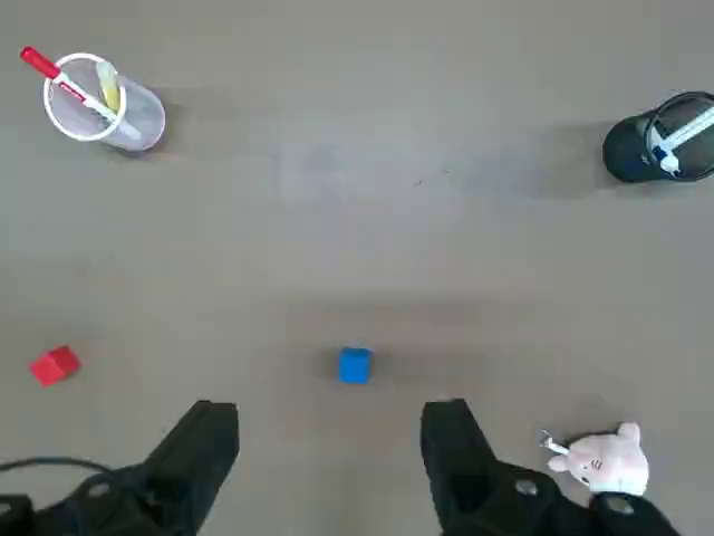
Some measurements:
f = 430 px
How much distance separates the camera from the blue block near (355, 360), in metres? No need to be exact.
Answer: about 0.54 metres
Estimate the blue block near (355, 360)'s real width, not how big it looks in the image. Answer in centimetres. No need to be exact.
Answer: about 4 centimetres
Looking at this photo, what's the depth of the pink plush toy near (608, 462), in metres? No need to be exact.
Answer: about 0.52 metres
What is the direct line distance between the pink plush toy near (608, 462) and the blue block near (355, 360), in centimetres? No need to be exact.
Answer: about 33 centimetres
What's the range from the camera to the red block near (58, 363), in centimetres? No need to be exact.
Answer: about 57 centimetres
